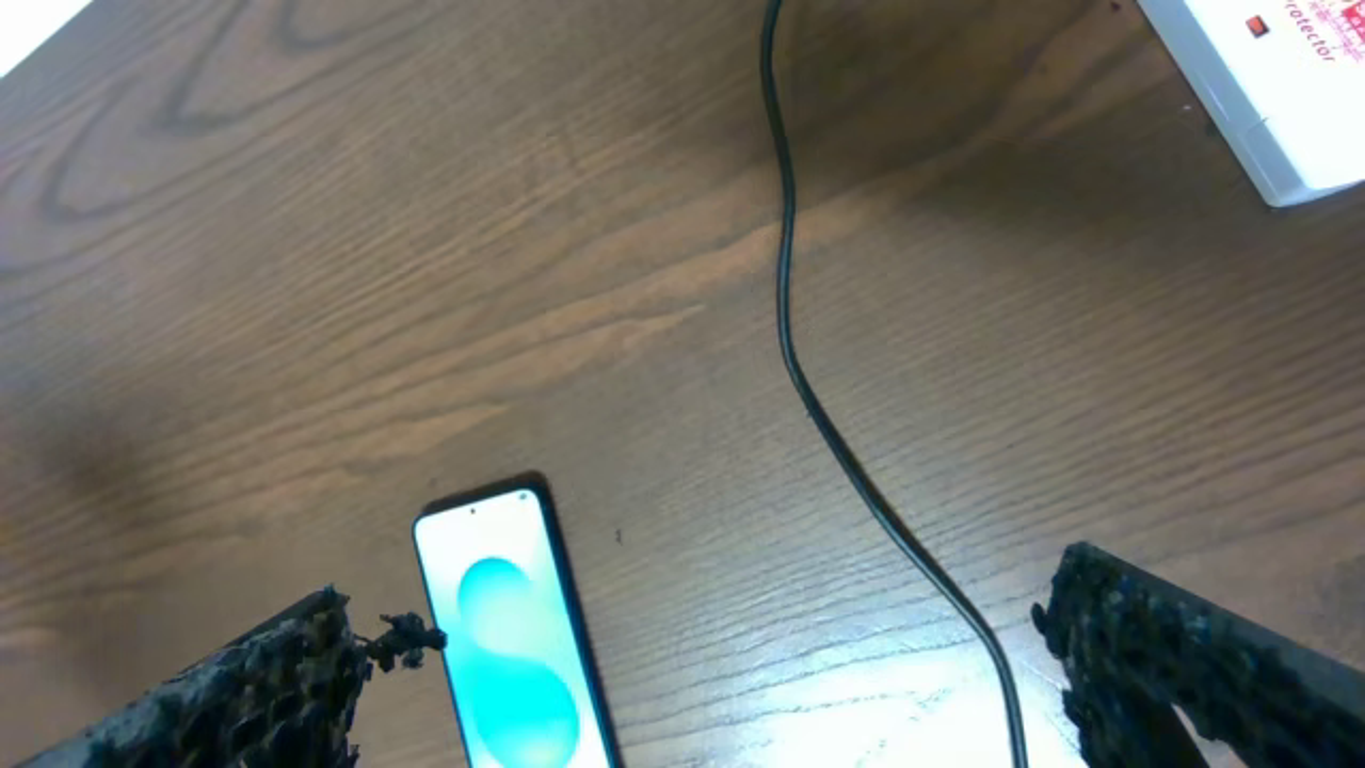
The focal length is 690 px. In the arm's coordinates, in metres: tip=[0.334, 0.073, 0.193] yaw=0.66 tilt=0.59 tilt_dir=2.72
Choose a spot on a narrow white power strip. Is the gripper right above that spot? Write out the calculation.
Narrow white power strip: at (1267, 54)
Going straight down, the gripper lands at: (822, 504)
Error right in the image ≈ 0.149 m
Error up in the image ≈ 0.154 m
Image right, in the arm's axes = (cos(yaw), sin(yaw)) = (cos(0.66), sin(0.66)) = (0.790, 0.613)
Image up, in the arm's axes = (-sin(yaw), cos(yaw)) = (-0.613, 0.790)
Move = error right * image right + error up * image up = 0.149 * (0.790, 0.613) + 0.154 * (-0.613, 0.790) = (0.023, 0.213) m
Goal = tip + move = (0.334, 0.073) + (0.023, 0.213) = (0.357, 0.286) m
Distance to move = sqrt(0.023^2 + 0.213^2) = 0.214 m
Lined up (within 0.02 m)? 0.214 >= 0.02, so no
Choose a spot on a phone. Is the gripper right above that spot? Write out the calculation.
Phone: at (527, 700)
Going straight down, the gripper lands at: (822, 504)
Error right in the image ≈ -0.134 m
Error up in the image ≈ -0.094 m
Image right, in the arm's axes = (cos(yaw), sin(yaw)) = (cos(0.66), sin(0.66)) = (0.790, 0.613)
Image up, in the arm's axes = (-sin(yaw), cos(yaw)) = (-0.613, 0.790)
Move = error right * image right + error up * image up = -0.134 * (0.790, 0.613) + (-0.094) * (-0.613, 0.790) = (-0.048, -0.156) m
Goal = tip + move = (0.334, 0.073) + (-0.048, -0.156) = (0.286, -0.083) m
Distance to move = sqrt((-0.048)^2 + (-0.156)^2) = 0.163 m
Lined up (within 0.02 m)? 0.163 >= 0.02, so no
